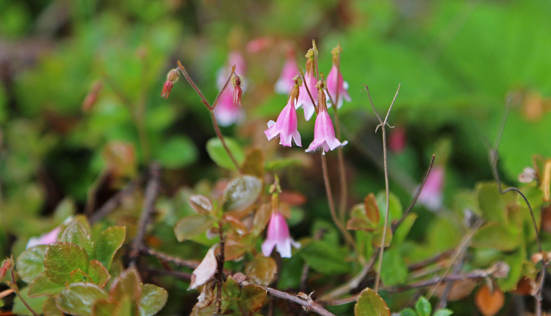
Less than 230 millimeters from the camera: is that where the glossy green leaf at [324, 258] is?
Yes.
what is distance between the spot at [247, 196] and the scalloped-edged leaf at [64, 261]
Somewhere around 4.1 centimeters.
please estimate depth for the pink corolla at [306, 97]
It's 11.5 centimeters away.
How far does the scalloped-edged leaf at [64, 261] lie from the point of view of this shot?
Somewhere near 9.9 centimeters.
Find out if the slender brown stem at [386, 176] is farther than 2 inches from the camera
Yes.
